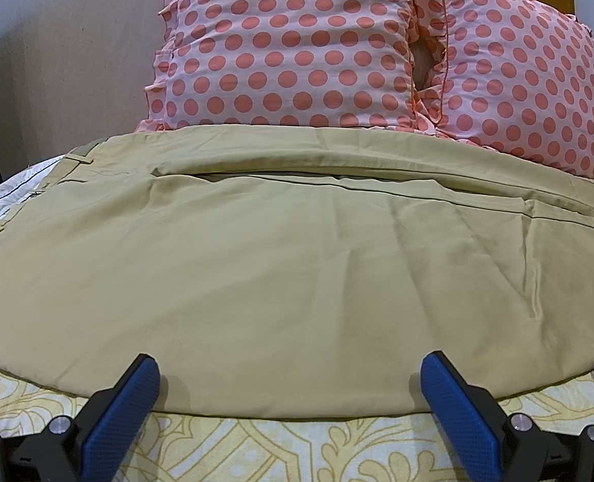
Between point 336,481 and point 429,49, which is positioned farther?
point 429,49

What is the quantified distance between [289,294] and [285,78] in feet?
1.30

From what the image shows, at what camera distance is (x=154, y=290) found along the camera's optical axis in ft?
0.53

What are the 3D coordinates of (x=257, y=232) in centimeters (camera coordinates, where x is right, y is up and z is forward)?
(-2.6, 0.6, 21.0)

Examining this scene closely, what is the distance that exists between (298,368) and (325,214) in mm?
132

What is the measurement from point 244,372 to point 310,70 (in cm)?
45.1

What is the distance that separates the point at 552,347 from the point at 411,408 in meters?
0.10

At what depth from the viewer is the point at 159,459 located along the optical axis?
0.09m

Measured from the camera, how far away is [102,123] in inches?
24.05

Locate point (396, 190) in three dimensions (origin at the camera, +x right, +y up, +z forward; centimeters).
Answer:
(8.8, 4.6, 26.8)

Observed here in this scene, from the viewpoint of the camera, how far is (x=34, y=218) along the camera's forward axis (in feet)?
0.75

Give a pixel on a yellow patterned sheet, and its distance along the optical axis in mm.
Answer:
(273, 469), 86 mm

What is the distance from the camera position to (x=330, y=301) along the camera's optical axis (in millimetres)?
154

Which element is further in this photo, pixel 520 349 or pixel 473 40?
pixel 473 40

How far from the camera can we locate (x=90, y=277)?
169 millimetres

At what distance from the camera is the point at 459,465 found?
3.17 inches

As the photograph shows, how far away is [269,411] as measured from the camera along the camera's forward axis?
10.5 cm

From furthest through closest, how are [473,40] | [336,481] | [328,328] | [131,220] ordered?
[473,40] → [131,220] → [328,328] → [336,481]
